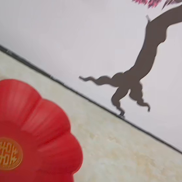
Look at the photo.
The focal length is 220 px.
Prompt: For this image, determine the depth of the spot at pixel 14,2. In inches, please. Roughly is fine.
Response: Roughly 21 in from the viewpoint.

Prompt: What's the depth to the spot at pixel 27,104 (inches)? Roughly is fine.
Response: 17 in, roughly.

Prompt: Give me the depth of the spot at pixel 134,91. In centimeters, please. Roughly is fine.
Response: Roughly 67 cm.

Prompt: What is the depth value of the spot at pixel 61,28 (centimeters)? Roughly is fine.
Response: 57 cm.

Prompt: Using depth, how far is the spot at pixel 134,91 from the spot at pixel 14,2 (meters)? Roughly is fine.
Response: That's roughly 0.39 m.

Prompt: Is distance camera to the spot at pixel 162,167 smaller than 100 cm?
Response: yes

